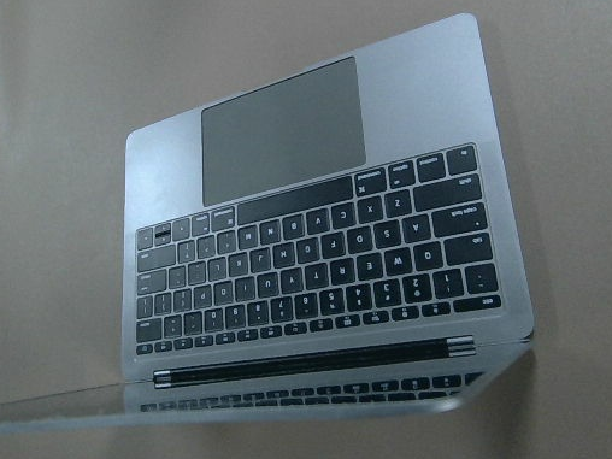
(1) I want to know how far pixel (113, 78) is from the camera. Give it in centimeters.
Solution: About 53.0 cm.
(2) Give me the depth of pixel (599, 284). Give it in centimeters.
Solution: About 30.2 cm.
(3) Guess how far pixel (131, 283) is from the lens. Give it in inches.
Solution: About 17.7 in.
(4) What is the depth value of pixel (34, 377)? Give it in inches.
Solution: About 19.4 in.
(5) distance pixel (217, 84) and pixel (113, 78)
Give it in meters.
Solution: About 0.129 m.
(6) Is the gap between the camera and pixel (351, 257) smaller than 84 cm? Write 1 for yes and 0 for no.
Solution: 1
